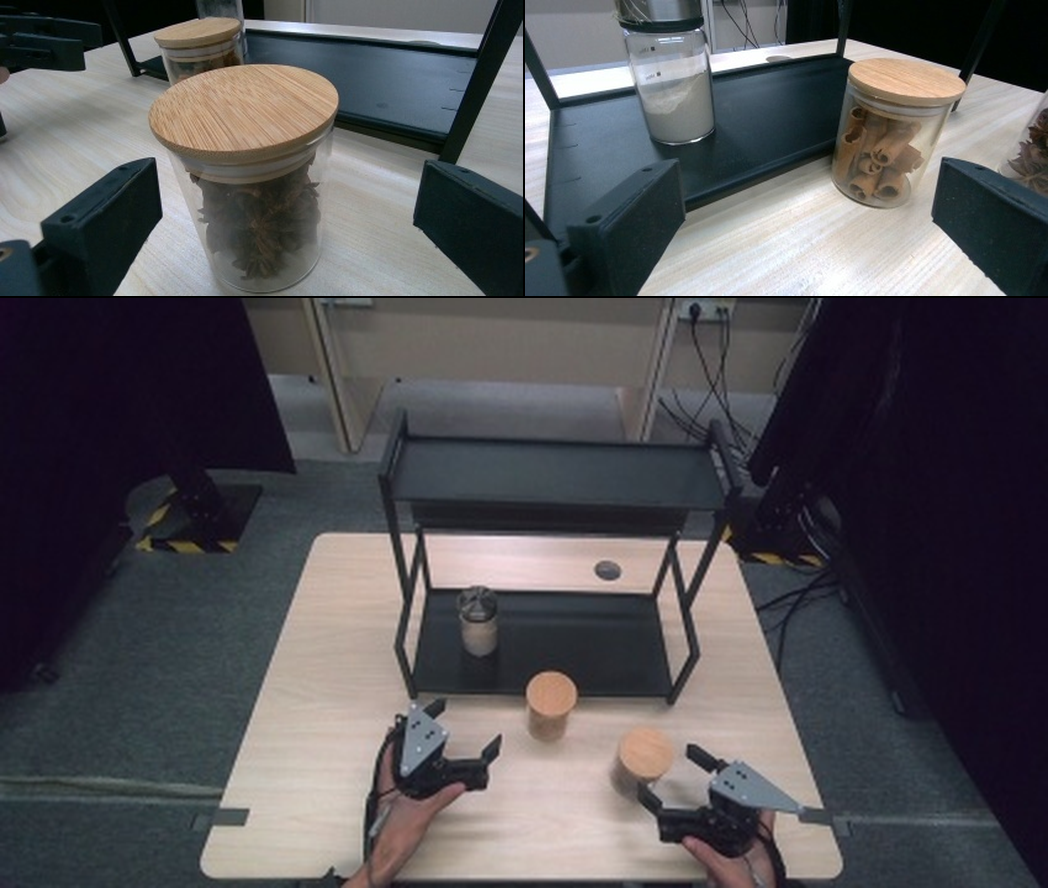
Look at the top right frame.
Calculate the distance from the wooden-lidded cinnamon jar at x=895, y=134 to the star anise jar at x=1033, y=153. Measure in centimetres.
14
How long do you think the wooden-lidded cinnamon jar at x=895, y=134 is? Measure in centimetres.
12
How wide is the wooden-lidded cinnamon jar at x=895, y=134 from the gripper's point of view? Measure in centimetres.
7
